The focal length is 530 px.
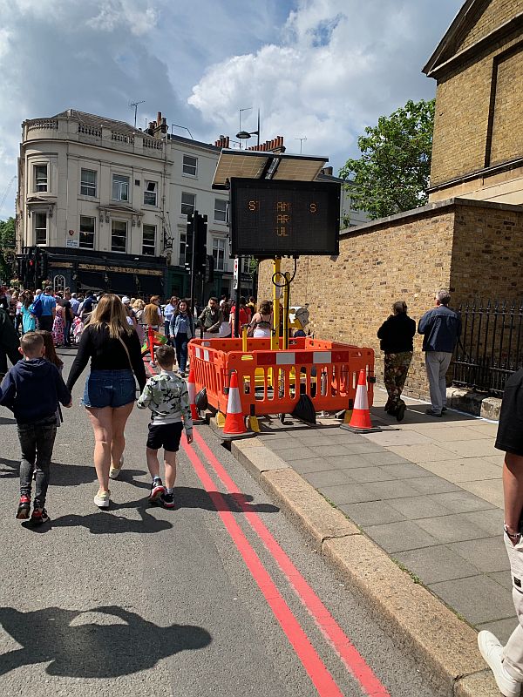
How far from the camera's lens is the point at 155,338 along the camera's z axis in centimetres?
1445

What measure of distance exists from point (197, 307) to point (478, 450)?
1418 centimetres

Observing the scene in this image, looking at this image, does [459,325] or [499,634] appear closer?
[499,634]

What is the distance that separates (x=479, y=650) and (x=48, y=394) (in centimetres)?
350

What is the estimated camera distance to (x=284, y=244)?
7.59m

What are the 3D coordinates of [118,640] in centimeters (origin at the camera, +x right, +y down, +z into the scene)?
(-76, 155, 283)

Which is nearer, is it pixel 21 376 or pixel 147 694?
pixel 147 694

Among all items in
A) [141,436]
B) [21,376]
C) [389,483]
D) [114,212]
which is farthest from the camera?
[114,212]

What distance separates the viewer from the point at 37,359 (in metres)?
4.35

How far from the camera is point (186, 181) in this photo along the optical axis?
41.1 meters

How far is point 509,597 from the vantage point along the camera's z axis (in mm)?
3137

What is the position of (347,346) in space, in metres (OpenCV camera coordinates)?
(1.41, -0.04, 8.75)

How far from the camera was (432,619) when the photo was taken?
2889 millimetres

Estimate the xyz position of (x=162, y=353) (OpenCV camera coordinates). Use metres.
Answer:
(-0.90, 0.04, 4.82)

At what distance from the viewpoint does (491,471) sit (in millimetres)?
5574

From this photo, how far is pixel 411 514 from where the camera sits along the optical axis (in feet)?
14.3

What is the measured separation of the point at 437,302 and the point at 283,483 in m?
4.79

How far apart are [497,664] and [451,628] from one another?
0.41m

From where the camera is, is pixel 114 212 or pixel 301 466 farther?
pixel 114 212

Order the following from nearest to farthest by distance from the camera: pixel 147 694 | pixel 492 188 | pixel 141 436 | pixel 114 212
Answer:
1. pixel 147 694
2. pixel 141 436
3. pixel 492 188
4. pixel 114 212

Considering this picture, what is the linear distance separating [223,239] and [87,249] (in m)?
11.6

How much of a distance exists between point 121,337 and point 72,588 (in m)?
2.13

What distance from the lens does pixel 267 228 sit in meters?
7.52
